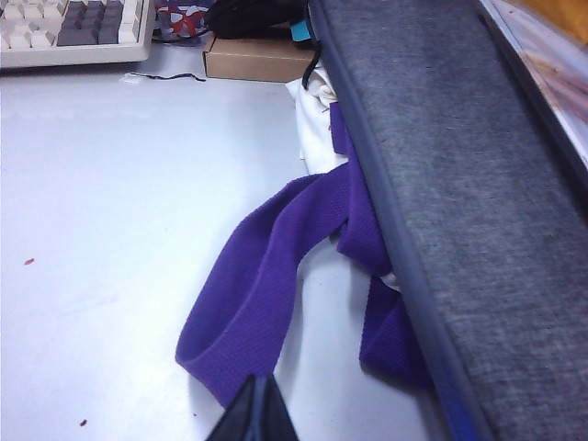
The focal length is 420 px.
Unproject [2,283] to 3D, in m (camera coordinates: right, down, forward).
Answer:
(-0.176, 0.038, 0.249)

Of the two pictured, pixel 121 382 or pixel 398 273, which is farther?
pixel 121 382

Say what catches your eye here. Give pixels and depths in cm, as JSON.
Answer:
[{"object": "table", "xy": [137, 183], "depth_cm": 32.4}, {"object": "purple strap", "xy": [265, 276], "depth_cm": 21.6}]

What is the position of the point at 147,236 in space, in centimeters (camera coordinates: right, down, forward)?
(-10.3, 1.2, 28.4)

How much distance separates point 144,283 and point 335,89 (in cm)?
17.8

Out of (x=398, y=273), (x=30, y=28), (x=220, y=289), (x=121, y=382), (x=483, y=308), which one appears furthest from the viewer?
(x=30, y=28)

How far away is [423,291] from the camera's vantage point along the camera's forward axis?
166mm

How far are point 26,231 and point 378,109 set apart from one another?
0.797 feet

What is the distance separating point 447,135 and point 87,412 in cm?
23.4

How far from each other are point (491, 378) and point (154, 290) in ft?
0.623

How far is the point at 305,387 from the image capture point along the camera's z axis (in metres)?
0.217

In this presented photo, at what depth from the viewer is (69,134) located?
36.7 cm

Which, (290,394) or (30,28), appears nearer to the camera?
(290,394)

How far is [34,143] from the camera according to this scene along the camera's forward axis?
0.353 metres

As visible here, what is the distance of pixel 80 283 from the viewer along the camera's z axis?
0.830 feet

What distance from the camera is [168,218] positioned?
0.979 feet

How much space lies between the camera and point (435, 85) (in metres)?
0.268

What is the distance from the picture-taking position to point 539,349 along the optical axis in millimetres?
143
